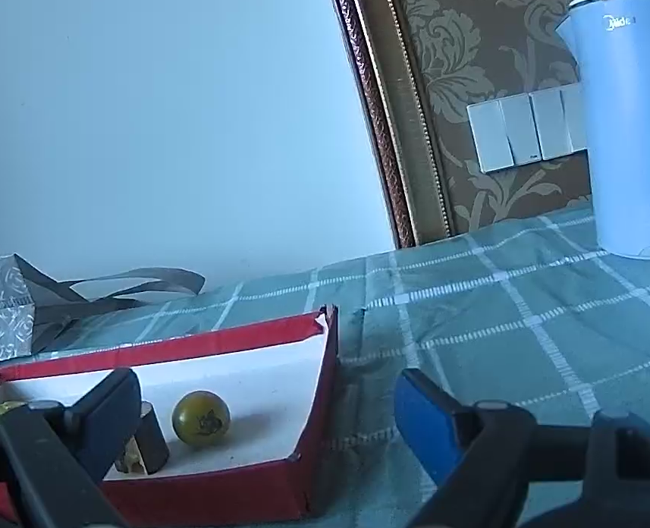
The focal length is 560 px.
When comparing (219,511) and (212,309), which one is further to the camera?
(212,309)

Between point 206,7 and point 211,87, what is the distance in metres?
0.122

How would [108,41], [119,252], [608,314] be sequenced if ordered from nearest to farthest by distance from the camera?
[608,314]
[108,41]
[119,252]

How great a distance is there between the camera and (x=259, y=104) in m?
0.792

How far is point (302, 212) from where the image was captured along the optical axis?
827 mm

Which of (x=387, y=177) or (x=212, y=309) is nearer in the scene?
(x=212, y=309)

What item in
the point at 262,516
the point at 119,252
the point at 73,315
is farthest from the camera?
the point at 119,252

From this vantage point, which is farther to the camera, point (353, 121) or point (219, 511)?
point (353, 121)

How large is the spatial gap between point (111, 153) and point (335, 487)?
2.316ft

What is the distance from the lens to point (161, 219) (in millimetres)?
838

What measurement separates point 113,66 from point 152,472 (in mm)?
679

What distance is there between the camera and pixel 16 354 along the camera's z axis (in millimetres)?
553

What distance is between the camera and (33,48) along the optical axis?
0.780 m

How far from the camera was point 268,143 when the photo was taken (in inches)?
31.70

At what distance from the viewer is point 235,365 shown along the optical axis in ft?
1.386

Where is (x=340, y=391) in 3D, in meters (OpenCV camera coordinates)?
(0.011, 0.083, 0.362)

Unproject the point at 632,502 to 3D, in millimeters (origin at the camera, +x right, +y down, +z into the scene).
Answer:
(40, 31, 61)

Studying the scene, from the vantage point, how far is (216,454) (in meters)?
0.313

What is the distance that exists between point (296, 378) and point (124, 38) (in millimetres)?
639

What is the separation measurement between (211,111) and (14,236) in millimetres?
407

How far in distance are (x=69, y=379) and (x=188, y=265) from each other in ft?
1.371

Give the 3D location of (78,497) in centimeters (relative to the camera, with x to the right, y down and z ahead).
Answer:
(-3.1, 3.0, 6.3)

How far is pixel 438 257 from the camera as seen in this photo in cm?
60.0
